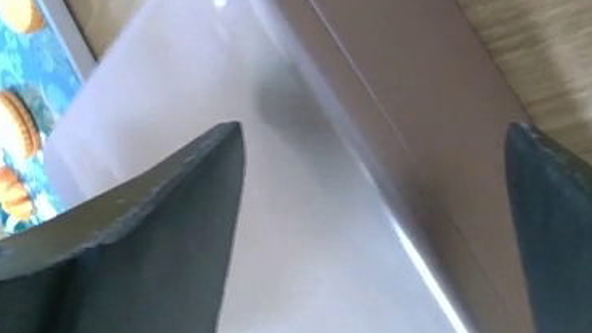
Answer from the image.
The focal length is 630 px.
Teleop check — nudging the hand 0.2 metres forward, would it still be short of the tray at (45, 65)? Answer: No.
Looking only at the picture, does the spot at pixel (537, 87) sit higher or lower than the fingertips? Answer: Higher.
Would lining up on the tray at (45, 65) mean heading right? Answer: No.
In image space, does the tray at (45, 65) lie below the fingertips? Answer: No.
